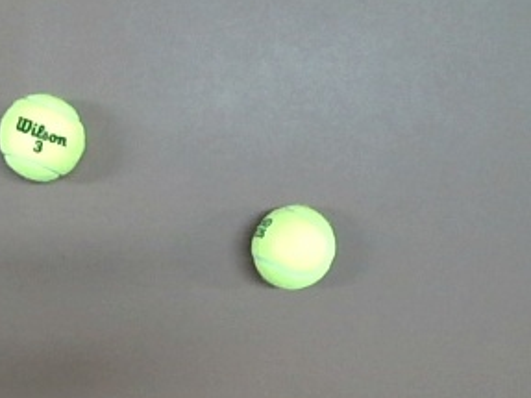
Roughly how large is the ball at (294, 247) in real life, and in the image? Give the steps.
Actual size ~ 6.7 cm
Edge pixels: (294, 206), (294, 289)
Size in the image = 289 - 206 = 83 px
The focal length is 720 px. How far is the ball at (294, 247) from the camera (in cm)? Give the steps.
Distance = focal length * actual size / size in the image = 720 * 6.7 / 83 = 58.1 cm
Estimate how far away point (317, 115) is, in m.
0.61
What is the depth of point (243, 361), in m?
0.65
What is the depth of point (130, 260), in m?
0.63
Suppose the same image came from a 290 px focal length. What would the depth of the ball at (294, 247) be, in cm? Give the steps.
Distance = focal length * actual size / size in the image = 290 * 6.7 / 83 = 23.4 cm
